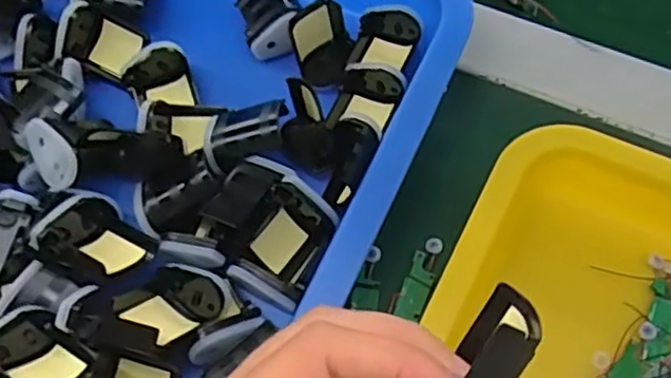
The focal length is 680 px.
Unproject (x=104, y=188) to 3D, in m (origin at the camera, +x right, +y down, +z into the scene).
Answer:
(-0.113, 0.000, 0.355)

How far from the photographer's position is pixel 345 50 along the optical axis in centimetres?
38.4

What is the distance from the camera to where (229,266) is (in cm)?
32.3

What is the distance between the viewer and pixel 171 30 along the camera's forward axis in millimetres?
408

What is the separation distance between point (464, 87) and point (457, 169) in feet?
0.170

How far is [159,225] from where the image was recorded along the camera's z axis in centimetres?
33.6

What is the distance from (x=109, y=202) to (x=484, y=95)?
0.673ft

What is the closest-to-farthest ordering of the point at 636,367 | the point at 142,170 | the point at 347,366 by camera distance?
the point at 347,366, the point at 636,367, the point at 142,170

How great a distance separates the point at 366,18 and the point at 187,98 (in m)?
0.110

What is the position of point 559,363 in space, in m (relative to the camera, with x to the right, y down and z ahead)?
(0.102, 0.080, 0.296)

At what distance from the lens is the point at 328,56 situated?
1.265 ft

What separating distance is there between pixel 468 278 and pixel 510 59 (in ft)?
0.486

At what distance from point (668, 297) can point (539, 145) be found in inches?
3.74

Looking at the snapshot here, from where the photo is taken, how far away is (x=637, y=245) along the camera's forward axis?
320 millimetres

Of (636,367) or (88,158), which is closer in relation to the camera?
(636,367)

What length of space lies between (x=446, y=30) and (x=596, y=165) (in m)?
0.104

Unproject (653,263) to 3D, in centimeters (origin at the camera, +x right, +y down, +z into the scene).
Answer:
(15.6, 3.6, 31.4)

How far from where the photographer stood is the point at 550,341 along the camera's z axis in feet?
0.990

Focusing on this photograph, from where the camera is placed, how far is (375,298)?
0.332m

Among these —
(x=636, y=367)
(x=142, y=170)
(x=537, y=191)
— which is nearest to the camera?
(x=636, y=367)

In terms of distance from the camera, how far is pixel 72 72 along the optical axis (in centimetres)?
38.7

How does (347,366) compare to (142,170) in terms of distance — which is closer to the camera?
(347,366)

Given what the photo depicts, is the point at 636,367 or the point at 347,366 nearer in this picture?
the point at 347,366
